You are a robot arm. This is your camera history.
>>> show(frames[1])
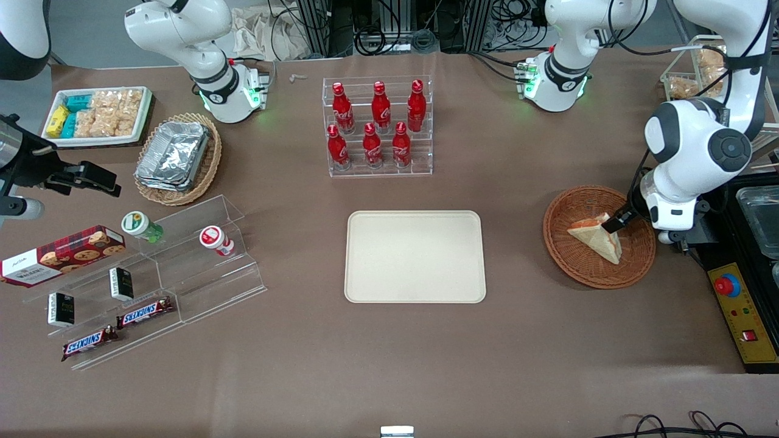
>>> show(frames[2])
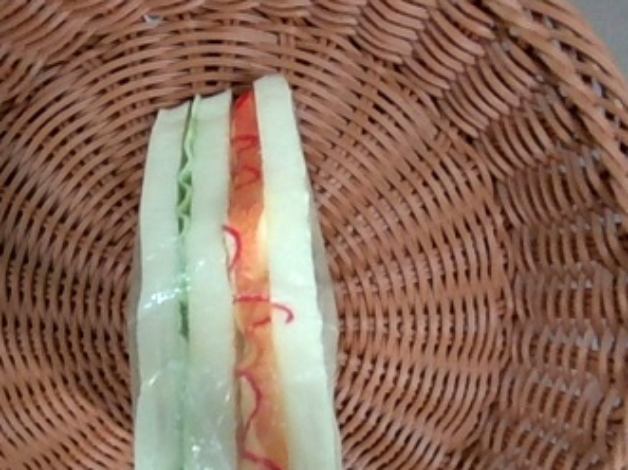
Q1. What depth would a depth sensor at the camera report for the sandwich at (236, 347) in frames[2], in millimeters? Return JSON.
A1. {"estimate_mm": 187}

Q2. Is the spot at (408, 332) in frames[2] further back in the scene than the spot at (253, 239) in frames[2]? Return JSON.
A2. {"estimate": true}

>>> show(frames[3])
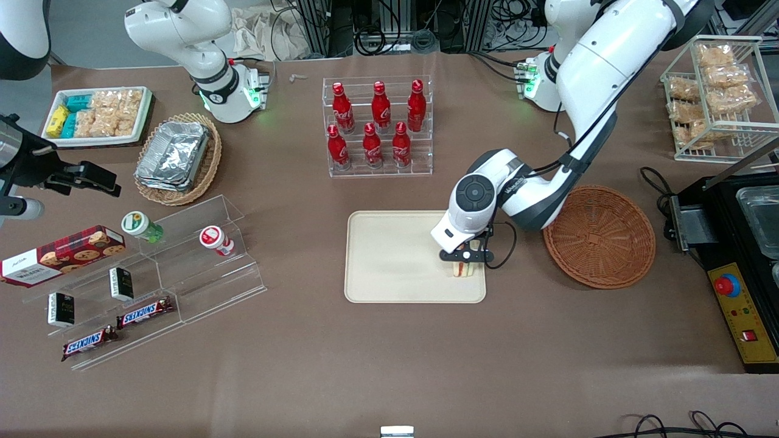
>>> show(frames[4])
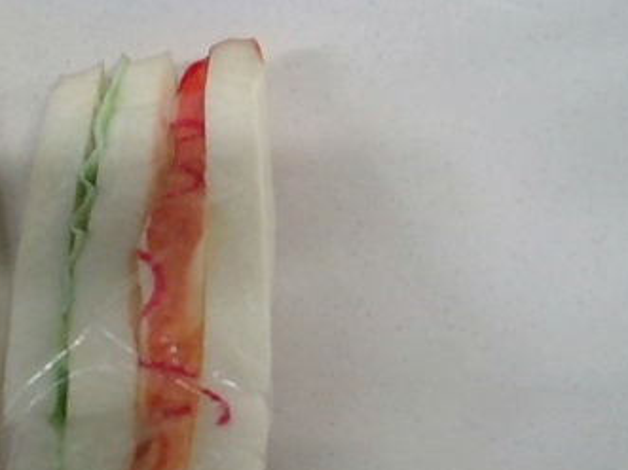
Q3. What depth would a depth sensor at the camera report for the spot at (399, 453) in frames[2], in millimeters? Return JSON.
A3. {"estimate_mm": 285}

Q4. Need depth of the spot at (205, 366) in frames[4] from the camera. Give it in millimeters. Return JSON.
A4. {"estimate_mm": 124}

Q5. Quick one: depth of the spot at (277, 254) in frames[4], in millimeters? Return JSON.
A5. {"estimate_mm": 200}

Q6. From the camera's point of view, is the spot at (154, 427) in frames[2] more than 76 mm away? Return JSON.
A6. {"estimate": true}

